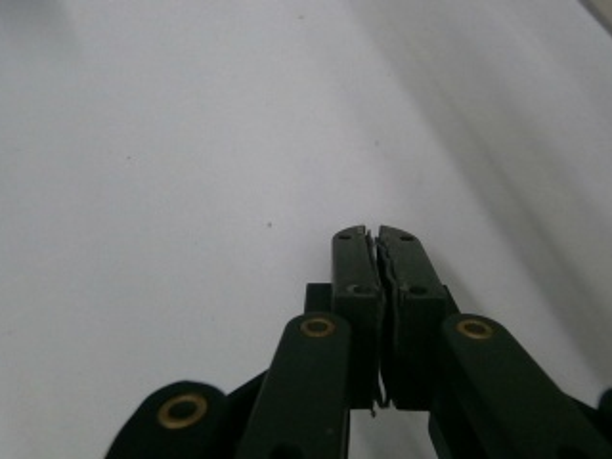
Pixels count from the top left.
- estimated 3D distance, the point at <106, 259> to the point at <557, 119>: 13.9 cm
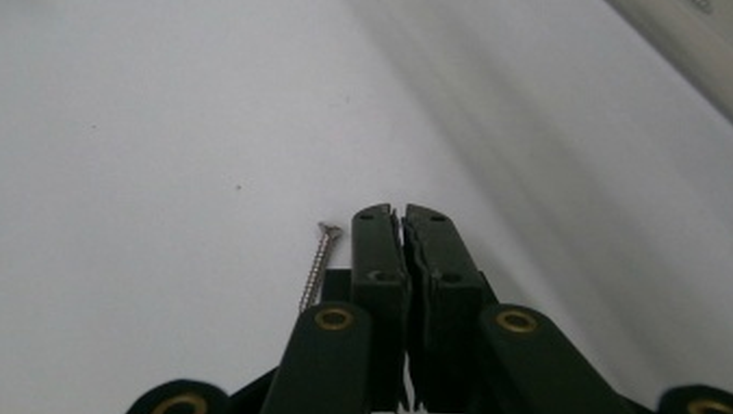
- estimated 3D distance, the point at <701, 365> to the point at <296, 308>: 9.3 cm
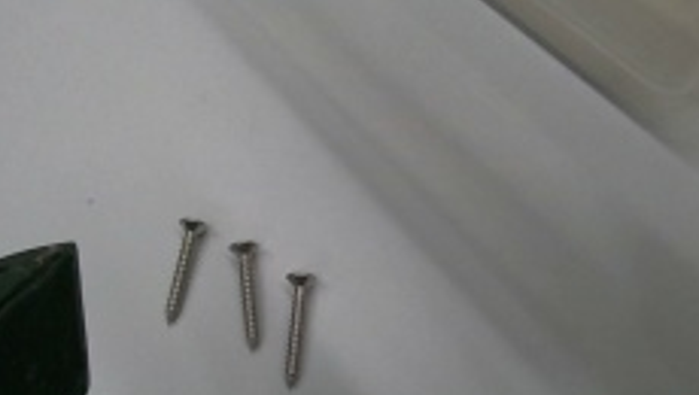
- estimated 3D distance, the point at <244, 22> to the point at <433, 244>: 8.6 cm
